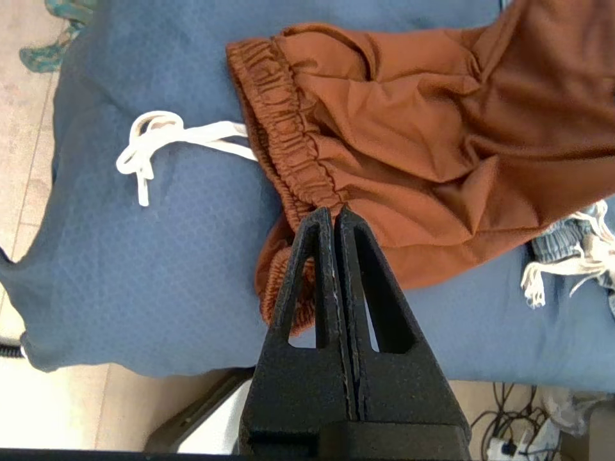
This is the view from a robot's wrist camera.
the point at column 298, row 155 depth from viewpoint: 327 mm
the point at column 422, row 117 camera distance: 369 mm
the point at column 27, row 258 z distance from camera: 324 mm
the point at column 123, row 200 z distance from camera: 320 mm
